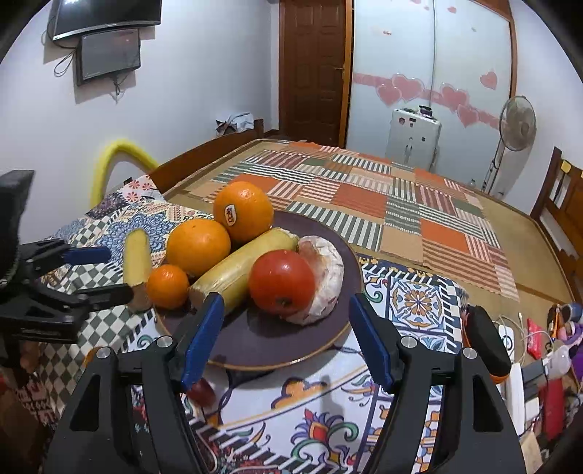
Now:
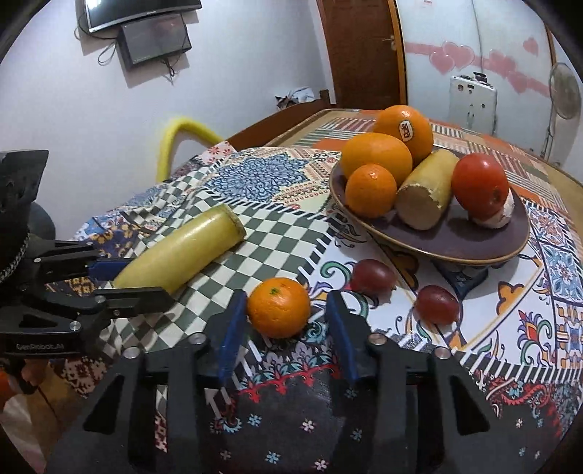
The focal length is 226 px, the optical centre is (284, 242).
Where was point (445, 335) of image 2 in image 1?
[205, 412]
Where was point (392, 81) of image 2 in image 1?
[337, 110]
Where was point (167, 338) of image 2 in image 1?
[58, 369]
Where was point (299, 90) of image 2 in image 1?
[240, 115]
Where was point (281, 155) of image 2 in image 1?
[160, 215]
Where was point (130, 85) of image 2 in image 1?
[78, 101]
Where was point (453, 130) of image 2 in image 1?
[381, 165]
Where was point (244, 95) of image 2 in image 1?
[184, 118]
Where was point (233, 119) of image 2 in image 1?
[170, 142]
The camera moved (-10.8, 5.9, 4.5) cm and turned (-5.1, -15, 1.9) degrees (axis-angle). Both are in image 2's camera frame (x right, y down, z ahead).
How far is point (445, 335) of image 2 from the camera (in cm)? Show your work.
Match in image 1: (205, 412)
Lens distortion: too large to triangulate
Depth ≈ 9.5 cm
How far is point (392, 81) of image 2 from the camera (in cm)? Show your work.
Match in image 1: (337, 110)
Lens distortion: too large to triangulate
Depth ≈ 180.2 cm
